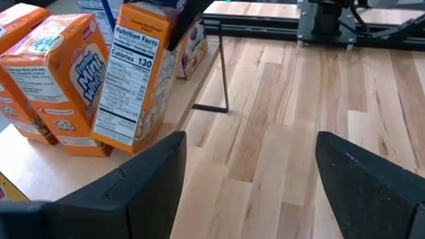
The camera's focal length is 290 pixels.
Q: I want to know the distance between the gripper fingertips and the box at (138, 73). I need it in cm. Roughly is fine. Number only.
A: 15
